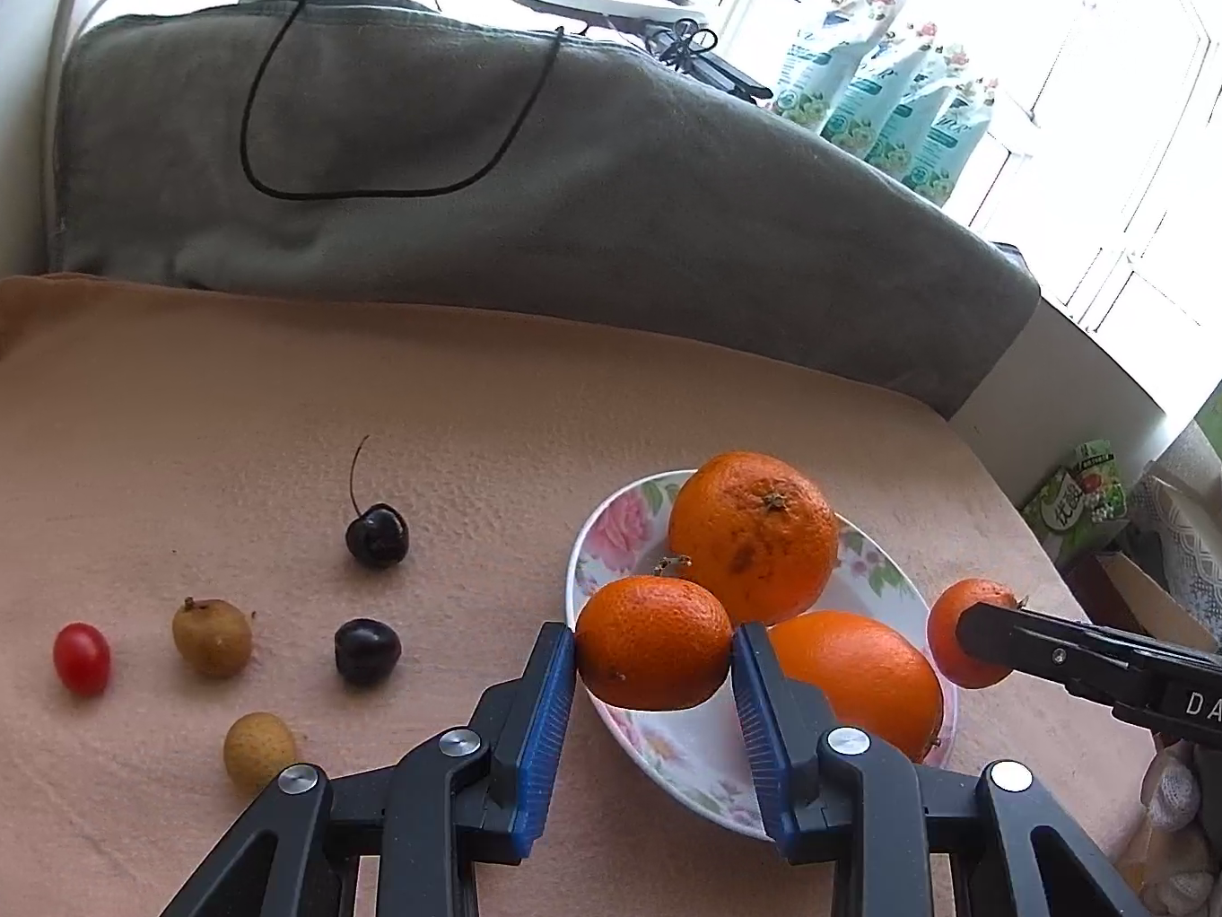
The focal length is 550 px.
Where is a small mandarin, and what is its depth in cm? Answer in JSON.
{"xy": [639, 663], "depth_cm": 11.3}
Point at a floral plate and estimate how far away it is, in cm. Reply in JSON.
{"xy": [616, 519], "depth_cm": 22.8}
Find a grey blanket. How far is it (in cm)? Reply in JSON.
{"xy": [485, 196], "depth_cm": 26.5}
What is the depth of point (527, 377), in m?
0.315
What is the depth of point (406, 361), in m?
0.286
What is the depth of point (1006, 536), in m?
0.407
